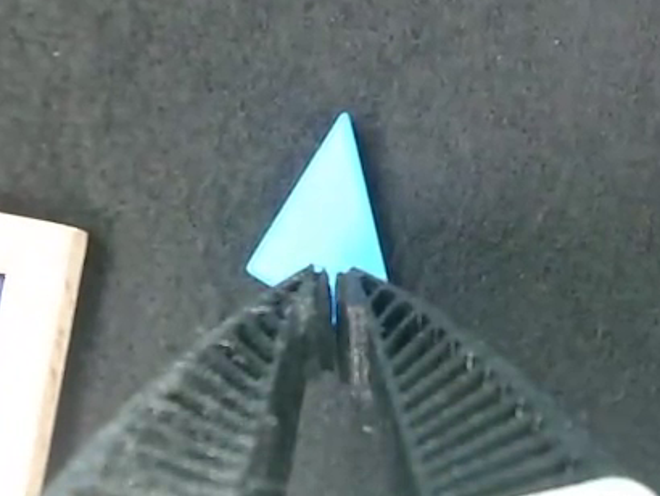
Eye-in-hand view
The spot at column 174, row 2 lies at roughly 14.2 cm from the camera.
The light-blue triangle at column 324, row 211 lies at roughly 14.1 cm from the camera.
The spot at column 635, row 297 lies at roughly 14.6 cm from the camera.
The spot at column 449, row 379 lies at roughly 10.0 cm from the camera.
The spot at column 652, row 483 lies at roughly 14.9 cm from the camera.
